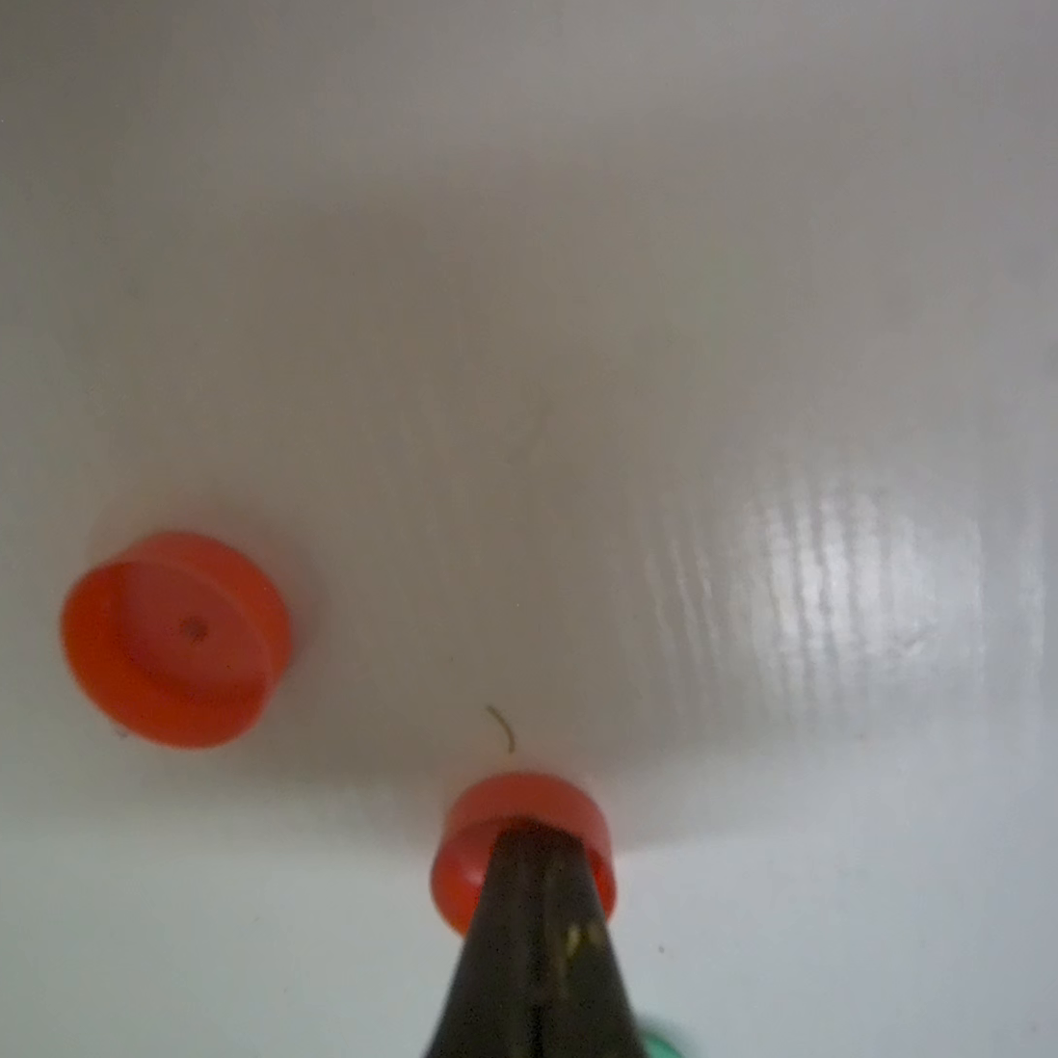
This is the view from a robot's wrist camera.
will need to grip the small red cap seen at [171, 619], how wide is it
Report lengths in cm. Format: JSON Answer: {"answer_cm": 3}
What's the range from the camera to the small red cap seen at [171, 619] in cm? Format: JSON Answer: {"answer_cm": 8}
